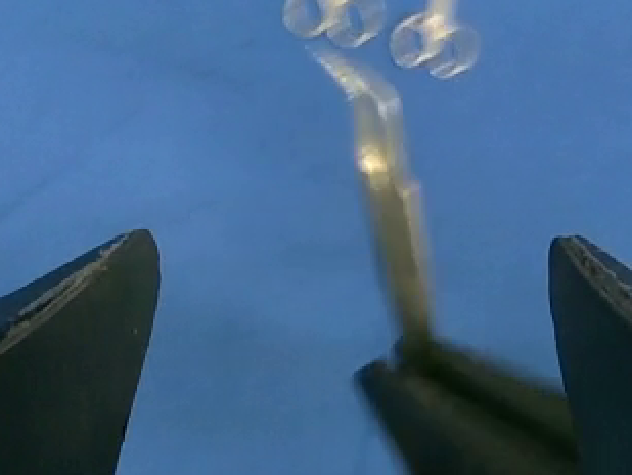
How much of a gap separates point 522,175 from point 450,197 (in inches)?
2.19

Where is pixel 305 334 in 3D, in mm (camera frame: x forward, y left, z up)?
(454, 5, -53)

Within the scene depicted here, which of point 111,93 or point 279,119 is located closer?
point 111,93

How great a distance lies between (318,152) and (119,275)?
12.79 inches

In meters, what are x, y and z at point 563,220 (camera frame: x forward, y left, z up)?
(0.519, -0.163, 0.012)

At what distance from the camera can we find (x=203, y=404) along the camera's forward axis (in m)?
0.435

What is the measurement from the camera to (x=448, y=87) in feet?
1.573

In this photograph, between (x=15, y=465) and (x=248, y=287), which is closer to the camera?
(x=15, y=465)

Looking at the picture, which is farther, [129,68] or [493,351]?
[493,351]

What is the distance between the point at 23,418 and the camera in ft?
0.327

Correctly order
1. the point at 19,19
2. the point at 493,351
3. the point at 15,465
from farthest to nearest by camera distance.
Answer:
the point at 493,351 → the point at 19,19 → the point at 15,465

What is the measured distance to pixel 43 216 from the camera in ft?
1.306

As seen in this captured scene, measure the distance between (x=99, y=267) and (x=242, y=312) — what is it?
12.52 inches

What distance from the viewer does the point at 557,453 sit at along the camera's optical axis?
0.192 metres

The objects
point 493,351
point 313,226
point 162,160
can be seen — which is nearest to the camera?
point 162,160

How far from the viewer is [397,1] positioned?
0.463m

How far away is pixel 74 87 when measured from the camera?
1.308 ft

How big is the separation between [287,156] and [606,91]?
0.235 meters

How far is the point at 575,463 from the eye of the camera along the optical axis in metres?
0.189

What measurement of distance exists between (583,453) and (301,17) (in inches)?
14.01

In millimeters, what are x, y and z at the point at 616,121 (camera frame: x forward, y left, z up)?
(532, -206, 79)

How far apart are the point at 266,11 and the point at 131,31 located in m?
0.074

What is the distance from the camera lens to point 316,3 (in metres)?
0.444
